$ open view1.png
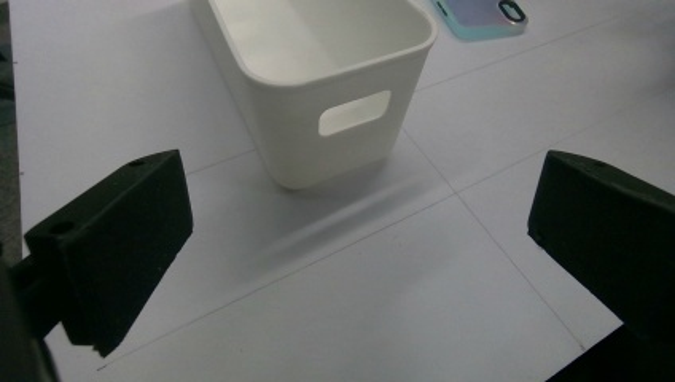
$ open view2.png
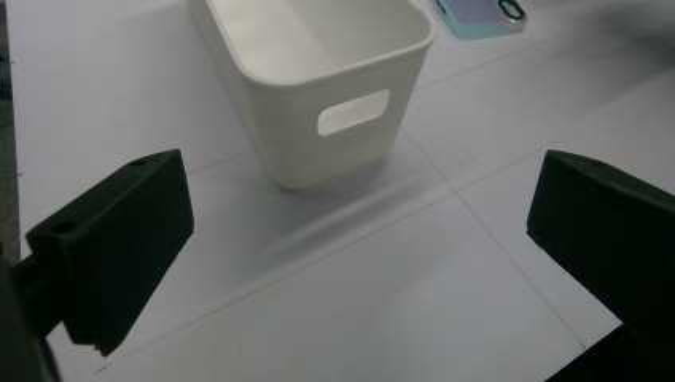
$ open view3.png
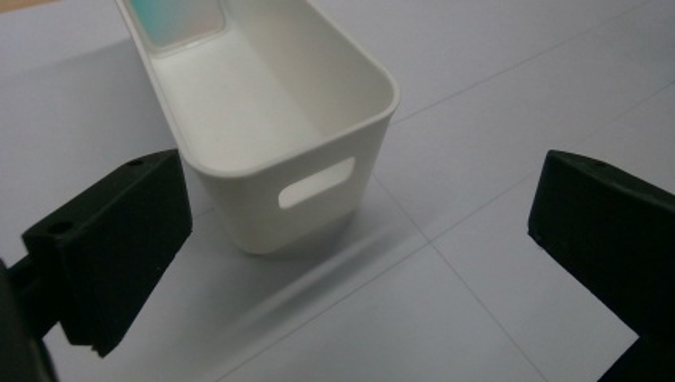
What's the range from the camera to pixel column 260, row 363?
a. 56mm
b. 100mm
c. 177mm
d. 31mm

c. 177mm

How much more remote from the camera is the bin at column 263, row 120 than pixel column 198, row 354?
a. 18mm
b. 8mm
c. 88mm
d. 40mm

c. 88mm

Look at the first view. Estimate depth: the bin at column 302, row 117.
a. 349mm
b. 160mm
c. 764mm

b. 160mm

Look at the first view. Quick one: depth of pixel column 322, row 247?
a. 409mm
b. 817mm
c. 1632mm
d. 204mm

d. 204mm

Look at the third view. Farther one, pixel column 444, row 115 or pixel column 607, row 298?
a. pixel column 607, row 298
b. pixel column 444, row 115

b. pixel column 444, row 115

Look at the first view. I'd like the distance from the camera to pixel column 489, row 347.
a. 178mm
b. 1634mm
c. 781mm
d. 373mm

a. 178mm

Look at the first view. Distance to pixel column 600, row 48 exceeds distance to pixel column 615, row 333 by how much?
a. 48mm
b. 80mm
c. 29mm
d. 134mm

d. 134mm

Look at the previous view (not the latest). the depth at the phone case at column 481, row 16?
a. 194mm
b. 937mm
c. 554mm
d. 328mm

d. 328mm

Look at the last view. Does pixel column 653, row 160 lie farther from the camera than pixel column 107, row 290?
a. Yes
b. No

a. Yes

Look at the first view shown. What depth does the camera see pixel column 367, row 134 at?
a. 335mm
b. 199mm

b. 199mm

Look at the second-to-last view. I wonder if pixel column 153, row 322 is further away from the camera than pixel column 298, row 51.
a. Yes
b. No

b. No

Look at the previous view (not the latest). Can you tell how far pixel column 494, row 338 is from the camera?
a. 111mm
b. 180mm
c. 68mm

b. 180mm

